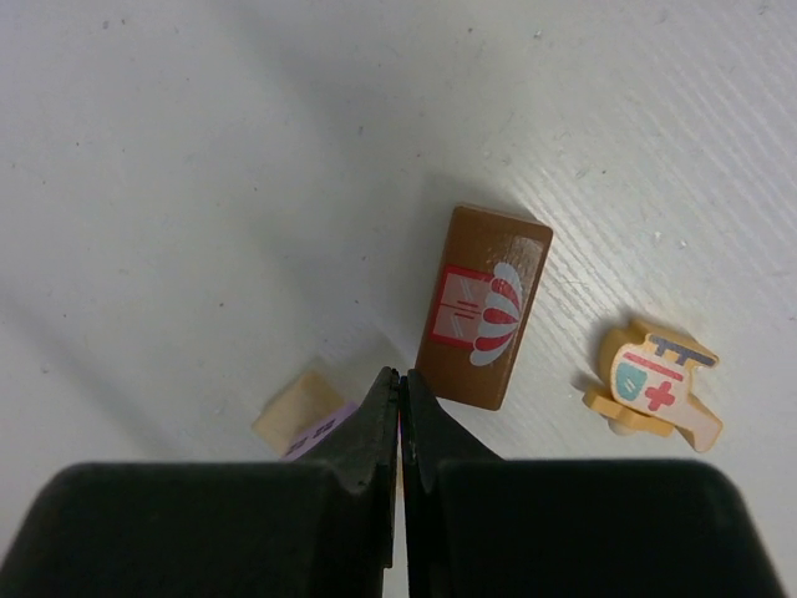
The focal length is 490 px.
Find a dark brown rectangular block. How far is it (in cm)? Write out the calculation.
Position in the image: (496, 252)
Endpoints: (458, 401), (505, 214)
Apparent span = √((505 − 458)² + (401 − 214)²) = 193 px
Physical span ≈ 6.0 cm
Distance from the camera = focal length × physical span / apparent span = 490 × 6.0 / 193 = 15.2 cm
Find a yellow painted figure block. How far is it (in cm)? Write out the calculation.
Position in the image: (645, 364)
Endpoints: (647, 430), (678, 334)
Apparent span = √((678 − 647)² + (430 − 334)²) = 101 px
Physical span ≈ 3.6 cm
Distance from the camera = focal length × physical span / apparent span = 490 × 3.6 / 101 = 17.5 cm
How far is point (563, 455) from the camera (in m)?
0.189
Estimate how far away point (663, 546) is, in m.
0.031
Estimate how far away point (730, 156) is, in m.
0.156
